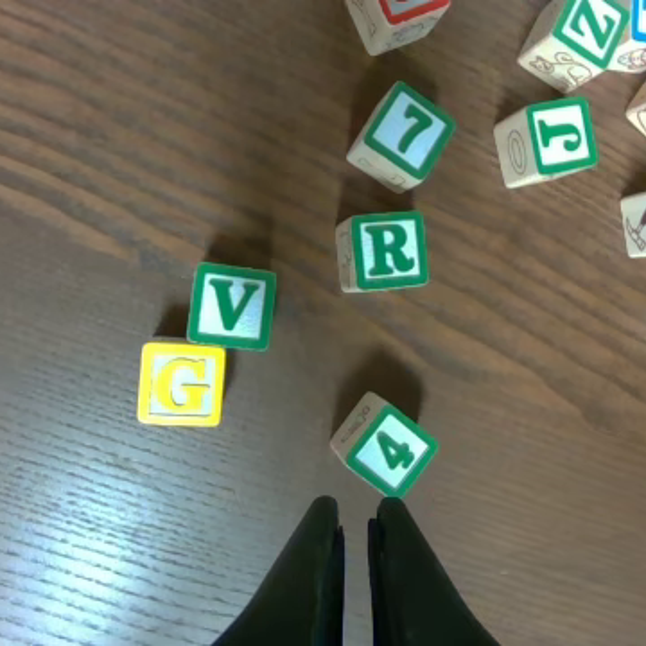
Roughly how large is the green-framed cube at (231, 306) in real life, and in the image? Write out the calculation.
True size ≈ 3.0 cm
Opposite edges: (191, 301), (271, 312)
Apparent size = sqrt((271 - 191)^2 + (312 - 301)^2) = 81 px
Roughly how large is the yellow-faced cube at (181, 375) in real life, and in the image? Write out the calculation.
True size ≈ 3.1 cm
Opposite edges: (178, 426), (184, 344)
Apparent size = sqrt((184 - 178)^2 + (426 - 344)^2) = 82 px
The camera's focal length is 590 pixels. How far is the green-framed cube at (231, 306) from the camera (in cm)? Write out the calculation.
Depth = focal length * true size / apparent size = 590 * 3.0 / 81 = 21.9 cm
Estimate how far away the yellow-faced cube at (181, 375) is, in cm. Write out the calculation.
Depth = focal length * true size / apparent size = 590 * 3.1 / 82 = 22.3 cm
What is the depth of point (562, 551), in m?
0.29
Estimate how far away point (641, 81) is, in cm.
28.8
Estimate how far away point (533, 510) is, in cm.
28.6
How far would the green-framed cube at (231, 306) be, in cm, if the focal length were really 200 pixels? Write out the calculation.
Depth = focal length * true size / apparent size = 200 * 3.0 / 81 = 7.4 cm
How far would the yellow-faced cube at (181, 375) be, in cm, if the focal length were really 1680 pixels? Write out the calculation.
Depth = focal length * true size / apparent size = 1680 * 3.1 / 82 = 63.5 cm
